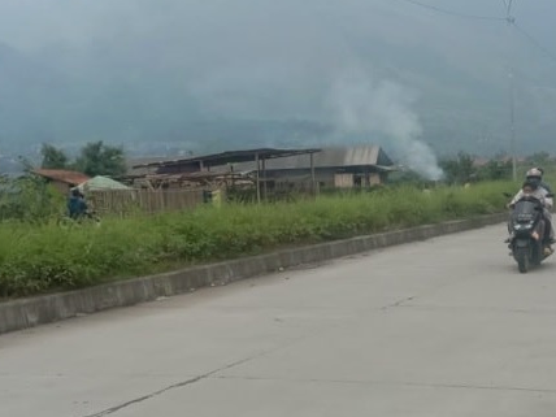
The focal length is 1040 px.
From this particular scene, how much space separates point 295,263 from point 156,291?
4.89 meters

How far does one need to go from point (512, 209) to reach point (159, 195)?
10124 mm

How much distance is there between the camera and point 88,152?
4629 centimetres

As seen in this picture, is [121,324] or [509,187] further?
[509,187]

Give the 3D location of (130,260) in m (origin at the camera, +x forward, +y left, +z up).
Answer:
(13.27, 1.87, -0.66)

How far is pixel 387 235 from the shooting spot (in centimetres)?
2262

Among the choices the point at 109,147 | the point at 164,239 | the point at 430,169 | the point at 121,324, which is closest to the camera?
the point at 121,324

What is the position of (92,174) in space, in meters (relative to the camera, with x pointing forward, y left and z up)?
(44.59, 7.91, 1.45)

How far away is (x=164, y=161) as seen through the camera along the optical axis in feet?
129

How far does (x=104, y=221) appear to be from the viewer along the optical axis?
1418 centimetres

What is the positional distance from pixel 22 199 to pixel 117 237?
3.27m

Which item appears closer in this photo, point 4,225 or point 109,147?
point 4,225

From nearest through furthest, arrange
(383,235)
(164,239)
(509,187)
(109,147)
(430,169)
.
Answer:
(164,239)
(383,235)
(509,187)
(109,147)
(430,169)

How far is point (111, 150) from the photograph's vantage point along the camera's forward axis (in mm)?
46614

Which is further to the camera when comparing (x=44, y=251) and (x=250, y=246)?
(x=250, y=246)

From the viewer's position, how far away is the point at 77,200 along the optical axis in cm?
1949

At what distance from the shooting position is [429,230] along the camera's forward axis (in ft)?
83.0

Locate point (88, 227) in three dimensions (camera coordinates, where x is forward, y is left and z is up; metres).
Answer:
(13.29, 2.40, -0.25)

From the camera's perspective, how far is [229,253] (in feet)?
54.4

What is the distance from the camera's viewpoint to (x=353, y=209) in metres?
22.1

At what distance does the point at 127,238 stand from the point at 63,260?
5.61 feet

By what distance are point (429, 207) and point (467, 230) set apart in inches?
63.7

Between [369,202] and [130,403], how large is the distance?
1714 cm
